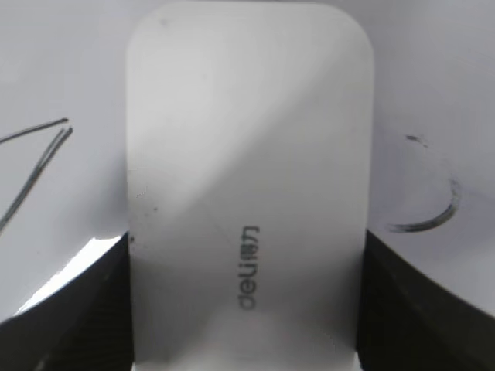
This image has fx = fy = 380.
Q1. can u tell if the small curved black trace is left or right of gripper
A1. right

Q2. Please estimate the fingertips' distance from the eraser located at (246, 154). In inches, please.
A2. approx. 1.5 inches

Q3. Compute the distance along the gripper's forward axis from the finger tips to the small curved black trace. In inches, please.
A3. approx. 0.8 inches

